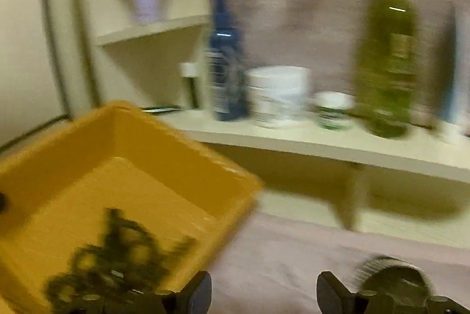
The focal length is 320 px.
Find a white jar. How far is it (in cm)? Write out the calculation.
Location: (278, 90)
Edges: (249, 96), (307, 96)
Apparent size = 307 - 249 = 58 px
True size ~ 6.2 cm
Distance from the camera = focal length * true size / apparent size = 320 * 6.2 / 58 = 34.2 cm
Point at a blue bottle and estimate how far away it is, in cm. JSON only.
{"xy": [224, 53], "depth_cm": 32.8}
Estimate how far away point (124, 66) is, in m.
0.411
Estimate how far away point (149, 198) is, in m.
0.363
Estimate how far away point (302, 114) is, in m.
0.337
